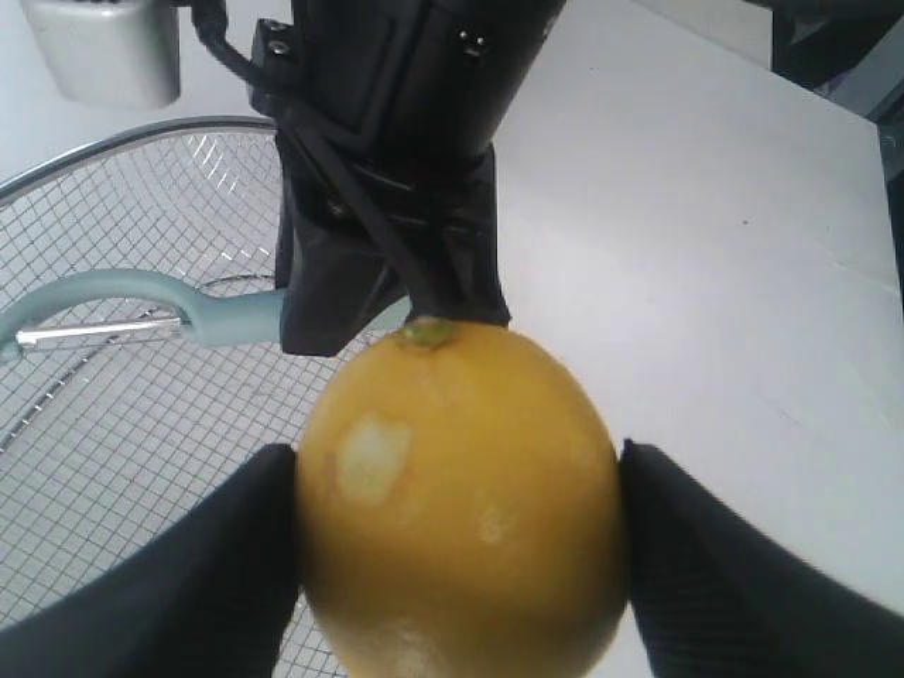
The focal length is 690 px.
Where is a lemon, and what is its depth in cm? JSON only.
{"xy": [459, 493], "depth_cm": 9.1}
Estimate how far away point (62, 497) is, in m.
0.264
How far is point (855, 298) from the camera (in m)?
0.487
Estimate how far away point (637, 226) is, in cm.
47.1
